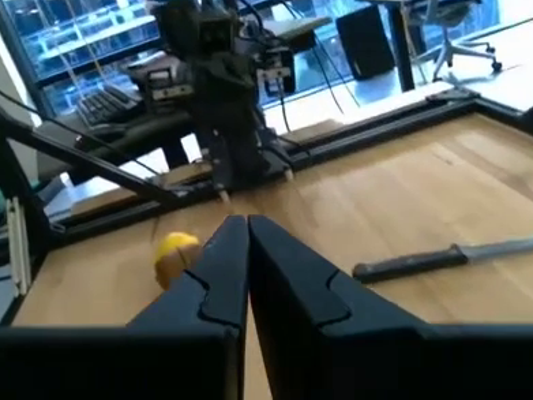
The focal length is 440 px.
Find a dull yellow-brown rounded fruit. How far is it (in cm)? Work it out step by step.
Location: (179, 250)
Opposite edges: (155, 274), (193, 236)
Span in pixels = sqrt((193 - 155)**2 + (274 - 236)**2) = 54 px
True span ~ 6.5 cm
Depth = focal length * true span / span in pixels = 440 * 6.5 / 54 = 53.0 cm
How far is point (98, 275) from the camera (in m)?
0.612
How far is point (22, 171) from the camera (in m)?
0.698
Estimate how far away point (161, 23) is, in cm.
57.4
